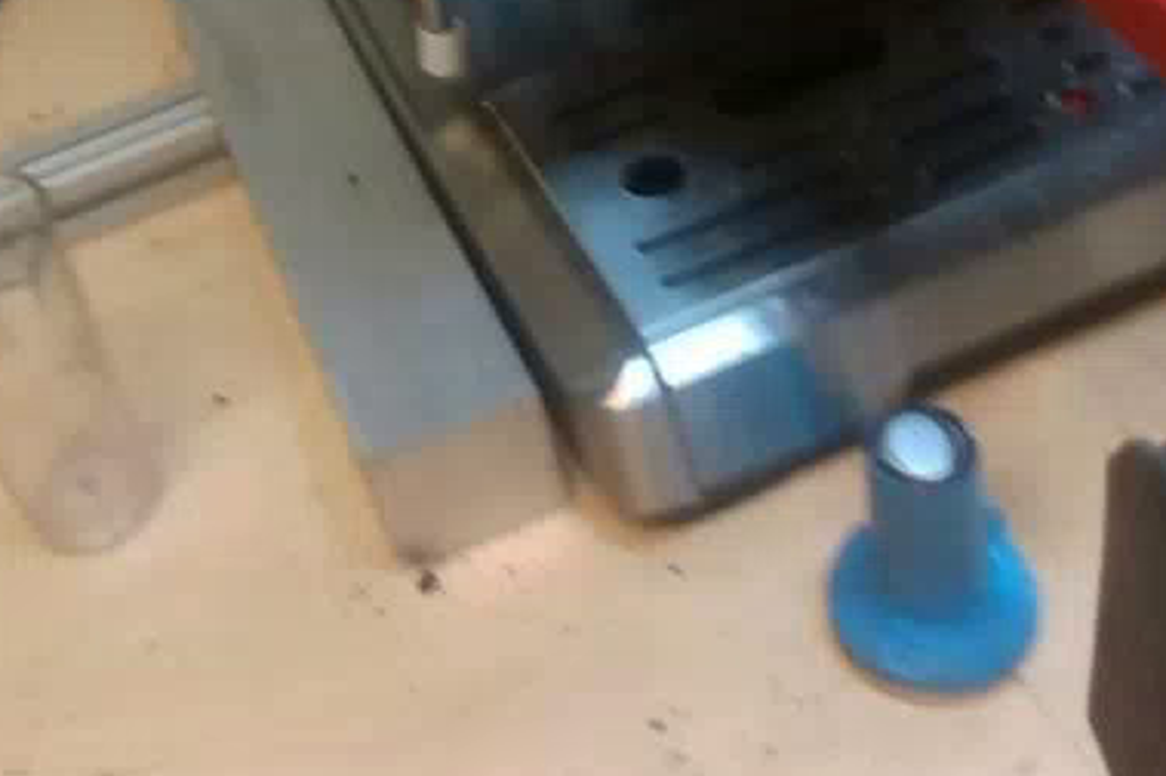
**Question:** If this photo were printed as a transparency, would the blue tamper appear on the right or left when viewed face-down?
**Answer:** left

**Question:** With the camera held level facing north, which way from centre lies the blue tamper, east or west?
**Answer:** east

